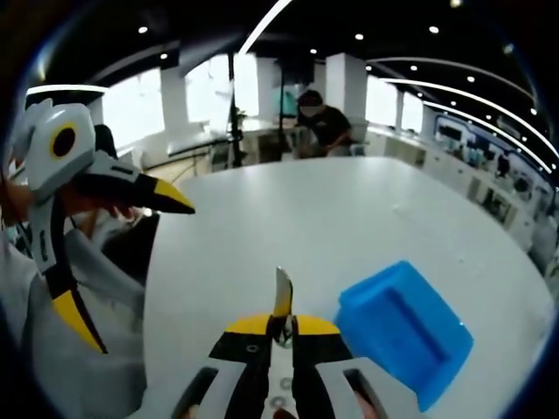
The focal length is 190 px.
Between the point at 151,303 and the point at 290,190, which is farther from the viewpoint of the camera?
the point at 290,190

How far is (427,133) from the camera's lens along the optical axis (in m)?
3.741

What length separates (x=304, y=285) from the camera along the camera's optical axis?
0.252 m

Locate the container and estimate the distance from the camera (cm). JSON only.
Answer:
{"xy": [402, 327], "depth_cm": 17.8}

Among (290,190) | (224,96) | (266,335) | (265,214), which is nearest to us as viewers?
(266,335)

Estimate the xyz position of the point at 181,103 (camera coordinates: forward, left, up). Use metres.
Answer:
(2.813, 2.086, 2.503)

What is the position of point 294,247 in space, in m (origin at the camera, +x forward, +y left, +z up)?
(0.317, -0.022, -0.041)

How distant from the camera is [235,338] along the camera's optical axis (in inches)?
2.75

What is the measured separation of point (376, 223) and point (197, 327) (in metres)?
0.395

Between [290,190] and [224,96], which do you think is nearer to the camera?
[290,190]

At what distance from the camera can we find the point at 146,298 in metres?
0.212

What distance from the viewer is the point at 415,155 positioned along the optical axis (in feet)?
8.418

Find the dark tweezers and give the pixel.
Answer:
(281, 297)

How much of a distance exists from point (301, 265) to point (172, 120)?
4.184m

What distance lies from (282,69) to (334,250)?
1835 mm

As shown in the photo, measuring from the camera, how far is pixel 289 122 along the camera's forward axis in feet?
6.870

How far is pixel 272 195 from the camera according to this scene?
0.478 meters

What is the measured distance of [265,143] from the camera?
244.7 centimetres

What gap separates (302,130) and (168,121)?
9.665 ft
